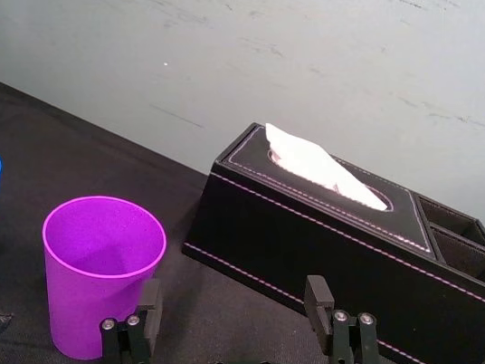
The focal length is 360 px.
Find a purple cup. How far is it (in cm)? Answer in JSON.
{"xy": [105, 244], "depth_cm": 22.7}
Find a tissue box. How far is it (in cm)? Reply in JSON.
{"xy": [413, 263], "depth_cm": 24.6}
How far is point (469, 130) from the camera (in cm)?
55.6
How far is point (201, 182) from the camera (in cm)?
42.7
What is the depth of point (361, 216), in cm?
26.5
